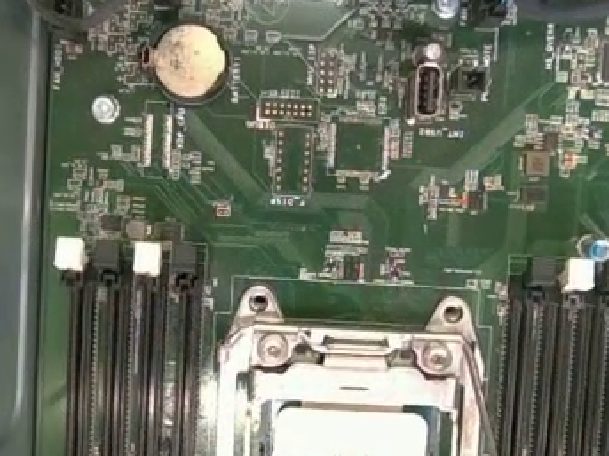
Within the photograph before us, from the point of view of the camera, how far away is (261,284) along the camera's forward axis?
0.205 metres

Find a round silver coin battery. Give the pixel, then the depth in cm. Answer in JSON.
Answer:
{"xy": [187, 59], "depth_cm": 19.5}

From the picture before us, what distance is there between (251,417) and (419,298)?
6.0cm

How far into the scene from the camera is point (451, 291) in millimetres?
206

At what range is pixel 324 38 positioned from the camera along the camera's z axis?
202 mm

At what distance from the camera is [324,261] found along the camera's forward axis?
0.205 meters

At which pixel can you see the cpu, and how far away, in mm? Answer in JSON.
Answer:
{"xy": [341, 435], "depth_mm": 198}

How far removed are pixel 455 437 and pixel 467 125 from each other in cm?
9.0

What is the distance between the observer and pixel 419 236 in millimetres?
205

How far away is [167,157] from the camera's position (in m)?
0.203

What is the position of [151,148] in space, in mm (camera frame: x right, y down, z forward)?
(-44, -23, 203)

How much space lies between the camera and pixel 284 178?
20.4cm

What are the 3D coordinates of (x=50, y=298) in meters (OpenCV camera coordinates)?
(-0.073, 0.021, 0.203)

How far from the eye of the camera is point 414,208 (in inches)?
8.06

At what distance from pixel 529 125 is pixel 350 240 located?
0.204 ft
